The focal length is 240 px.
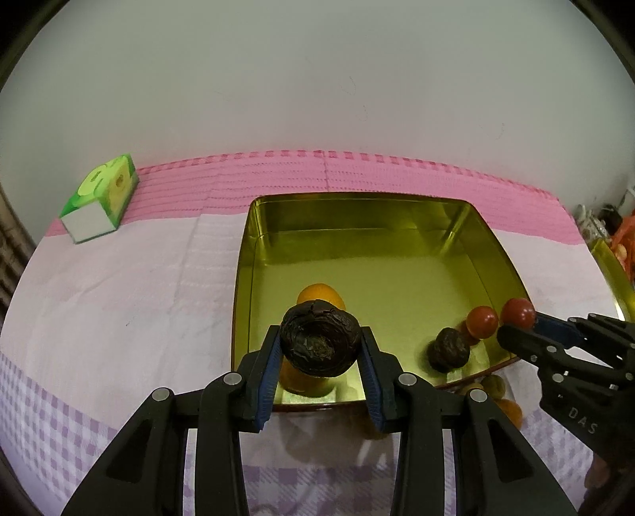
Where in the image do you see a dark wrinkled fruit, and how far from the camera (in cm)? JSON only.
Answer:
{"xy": [320, 343], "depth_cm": 10.2}

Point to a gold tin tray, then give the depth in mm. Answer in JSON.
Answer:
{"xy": [356, 222], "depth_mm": 249}

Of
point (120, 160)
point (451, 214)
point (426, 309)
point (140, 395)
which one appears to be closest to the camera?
point (140, 395)

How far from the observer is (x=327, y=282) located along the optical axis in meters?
0.22

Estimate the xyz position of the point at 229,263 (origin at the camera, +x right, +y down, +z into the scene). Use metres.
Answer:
(-0.085, -0.005, 0.225)

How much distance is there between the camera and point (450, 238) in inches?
10.21

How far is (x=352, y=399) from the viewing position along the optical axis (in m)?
0.15

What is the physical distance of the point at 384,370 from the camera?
0.08 meters

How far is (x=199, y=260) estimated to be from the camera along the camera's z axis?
0.740 ft

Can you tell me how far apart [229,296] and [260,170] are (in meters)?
0.21

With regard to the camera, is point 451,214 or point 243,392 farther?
point 451,214

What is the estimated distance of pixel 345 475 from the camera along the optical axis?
0.394ft

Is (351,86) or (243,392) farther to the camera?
(351,86)

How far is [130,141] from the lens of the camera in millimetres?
306

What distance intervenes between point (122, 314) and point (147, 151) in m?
0.32

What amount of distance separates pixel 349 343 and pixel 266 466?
11.4cm

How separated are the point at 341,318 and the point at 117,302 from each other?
0.765ft

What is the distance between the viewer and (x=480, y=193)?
0.33 metres

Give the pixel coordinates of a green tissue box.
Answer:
(101,198)

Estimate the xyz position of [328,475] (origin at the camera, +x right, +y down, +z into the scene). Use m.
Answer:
(0.007, 0.138, 0.120)
